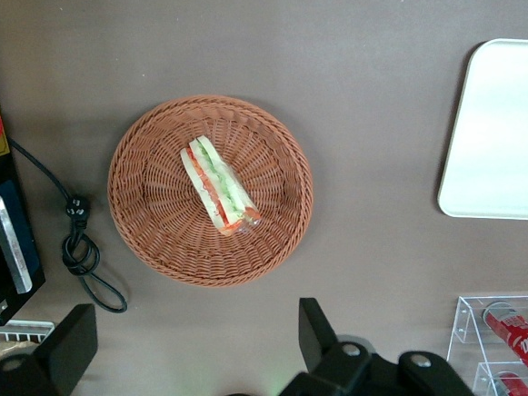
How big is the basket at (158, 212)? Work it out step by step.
Real size ≈ 29.1 cm
Edges: (108, 191), (312, 191)
Size in pixels = 312 − 108 = 204 px
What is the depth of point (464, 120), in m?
0.520
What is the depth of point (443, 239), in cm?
58.5
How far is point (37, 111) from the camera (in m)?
0.522
